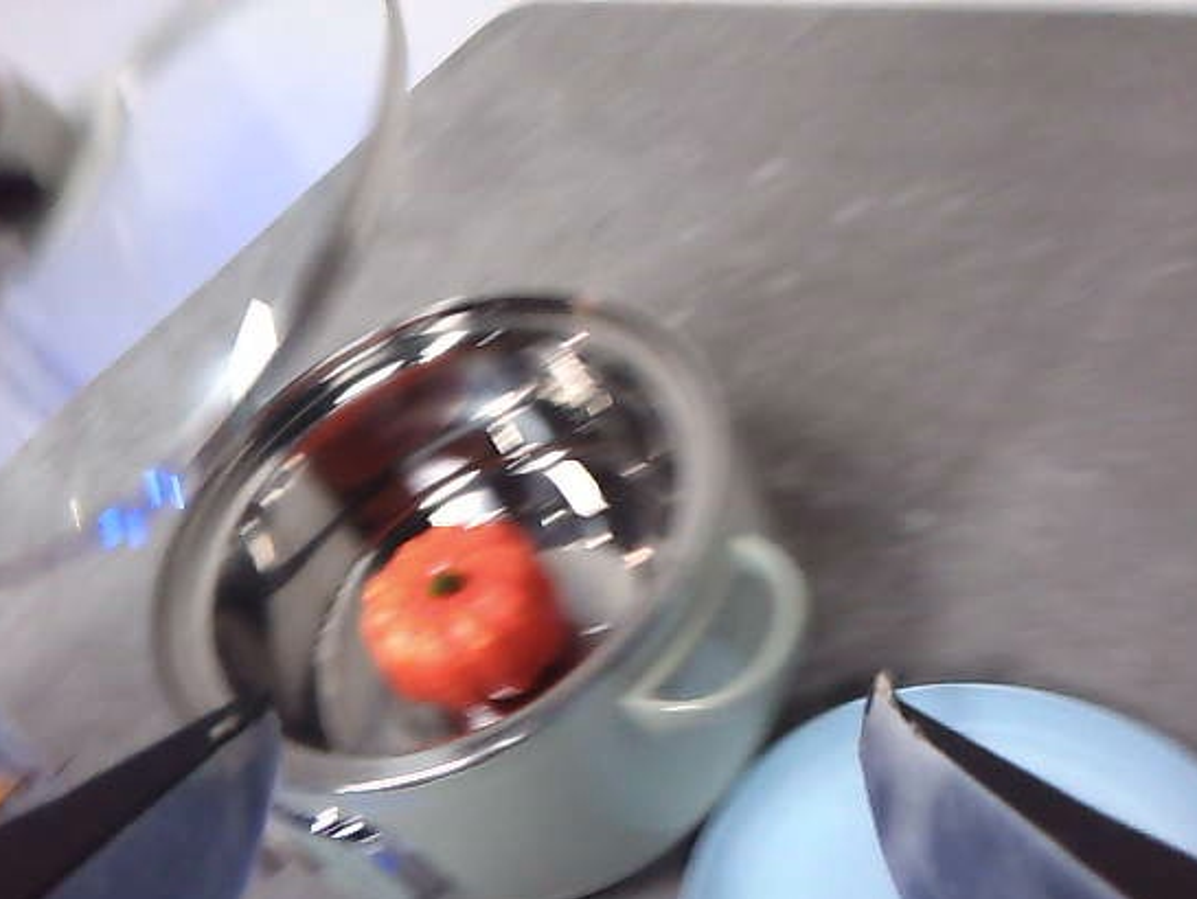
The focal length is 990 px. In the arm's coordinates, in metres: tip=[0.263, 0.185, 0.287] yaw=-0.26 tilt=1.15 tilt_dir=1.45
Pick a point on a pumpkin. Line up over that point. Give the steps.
Pumpkin: at (463, 615)
Spot straight below the gripper: below the picture
Gap right in the picture: about -0.091 m
Gap up in the picture: about 0.158 m
Picture right, in the arm's axes = (cos(yaw), sin(yaw)) = (cos(-0.26), sin(-0.26)) = (0.966, -0.257)
Picture up, in the arm's axes = (-sin(yaw), cos(yaw)) = (0.257, 0.966)
Move = gap right * picture right + gap up * picture up = -0.091 * (0.966, -0.257) + 0.158 * (0.257, 0.966) = (-0.047, 0.176) m
Goal = tip + move = (0.263, 0.185) + (-0.047, 0.176) = (0.216, 0.361) m
Distance to move = sqrt((-0.047)^2 + 0.176^2) = 0.182 m
Lined up to begin with (within 0.02 m)? 0.182 >= 0.02, so no
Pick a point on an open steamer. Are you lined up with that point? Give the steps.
Open steamer: at (579, 810)
Spot straight below the gripper: below the picture
Gap right in the picture: about -0.051 m
Gap up in the picture: about 0.085 m
Picture right, in the arm's axes = (cos(yaw), sin(yaw)) = (cos(-0.26), sin(-0.26)) = (0.966, -0.257)
Picture up, in the arm's axes = (-sin(yaw), cos(yaw)) = (0.257, 0.966)
Move = gap right * picture right + gap up * picture up = -0.051 * (0.966, -0.257) + 0.085 * (0.257, 0.966) = (-0.027, 0.095) m
Goal = tip + move = (0.263, 0.185) + (-0.027, 0.095) = (0.236, 0.280) m
Distance to move = sqrt((-0.027)^2 + 0.095^2) = 0.099 m
Lined up (within 0.02 m)? 0.099 >= 0.02, so no
